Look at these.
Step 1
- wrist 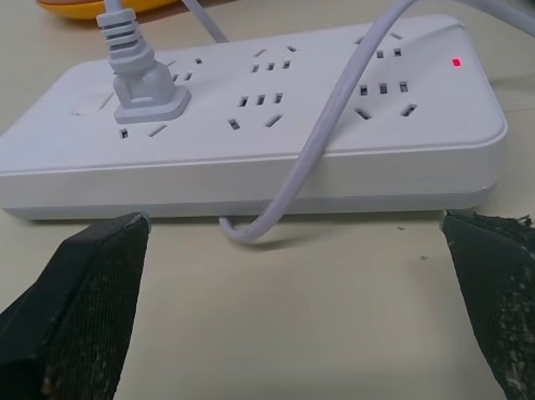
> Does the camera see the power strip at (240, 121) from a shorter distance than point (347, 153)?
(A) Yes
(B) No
B
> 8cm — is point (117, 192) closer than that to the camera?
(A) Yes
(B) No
B
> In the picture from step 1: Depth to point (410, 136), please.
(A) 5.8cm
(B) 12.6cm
B
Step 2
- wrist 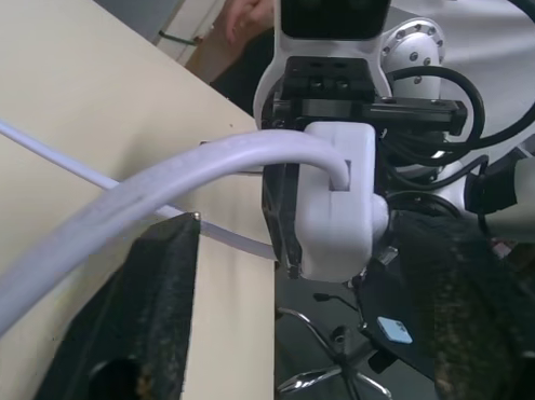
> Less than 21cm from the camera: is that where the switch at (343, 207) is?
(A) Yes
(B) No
A
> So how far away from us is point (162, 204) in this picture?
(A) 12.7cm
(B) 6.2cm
B
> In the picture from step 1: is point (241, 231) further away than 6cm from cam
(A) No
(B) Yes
B
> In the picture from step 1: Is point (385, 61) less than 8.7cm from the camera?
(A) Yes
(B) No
B
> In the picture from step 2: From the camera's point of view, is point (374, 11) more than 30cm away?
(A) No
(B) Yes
A
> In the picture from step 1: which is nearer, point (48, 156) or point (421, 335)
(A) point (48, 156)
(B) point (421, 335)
B
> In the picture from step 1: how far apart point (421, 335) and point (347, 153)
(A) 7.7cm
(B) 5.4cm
B
